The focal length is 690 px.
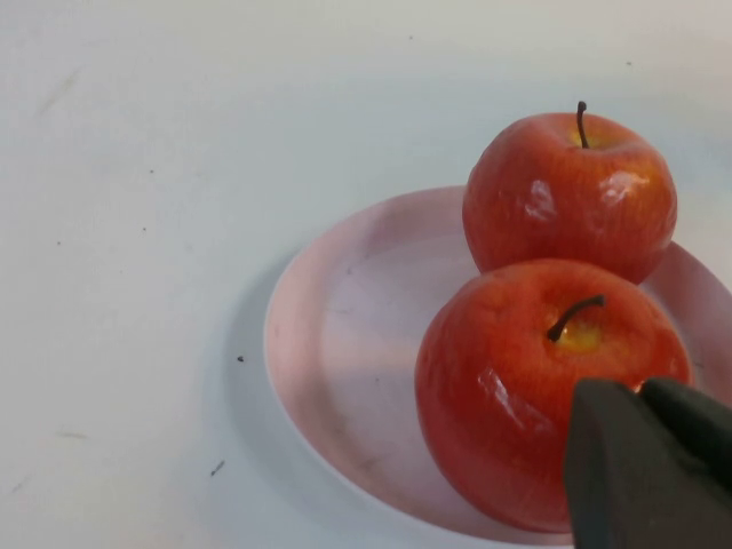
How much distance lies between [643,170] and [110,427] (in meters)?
0.210

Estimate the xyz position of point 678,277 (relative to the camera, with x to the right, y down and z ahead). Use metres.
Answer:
(0.130, -0.005, 0.288)

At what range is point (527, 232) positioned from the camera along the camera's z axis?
0.820ft

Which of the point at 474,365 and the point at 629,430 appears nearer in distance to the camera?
the point at 629,430

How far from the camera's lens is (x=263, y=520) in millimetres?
228

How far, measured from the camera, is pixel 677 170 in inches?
14.85

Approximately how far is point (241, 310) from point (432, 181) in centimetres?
13.2

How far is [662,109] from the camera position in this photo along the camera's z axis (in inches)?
16.95

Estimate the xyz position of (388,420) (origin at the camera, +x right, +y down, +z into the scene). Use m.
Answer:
(0.010, 0.048, 0.255)

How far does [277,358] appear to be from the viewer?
264 mm

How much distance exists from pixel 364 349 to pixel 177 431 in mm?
78

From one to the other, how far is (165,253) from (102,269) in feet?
0.092

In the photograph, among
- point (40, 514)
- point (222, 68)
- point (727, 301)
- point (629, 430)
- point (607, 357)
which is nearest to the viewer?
point (629, 430)

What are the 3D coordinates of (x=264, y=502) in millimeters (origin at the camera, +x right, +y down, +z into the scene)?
(-32, 71, 233)

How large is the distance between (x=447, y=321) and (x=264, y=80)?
0.296m

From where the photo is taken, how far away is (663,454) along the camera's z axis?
0.085 m

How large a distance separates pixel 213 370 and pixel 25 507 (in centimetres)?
7.9

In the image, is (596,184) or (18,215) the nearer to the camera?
(596,184)

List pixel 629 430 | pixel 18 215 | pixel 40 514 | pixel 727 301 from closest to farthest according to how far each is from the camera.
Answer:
pixel 629 430 < pixel 40 514 < pixel 727 301 < pixel 18 215

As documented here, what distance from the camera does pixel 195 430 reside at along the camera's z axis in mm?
254

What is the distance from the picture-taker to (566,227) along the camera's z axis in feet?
0.791

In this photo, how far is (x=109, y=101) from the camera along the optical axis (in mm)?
424

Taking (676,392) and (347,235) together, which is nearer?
(676,392)
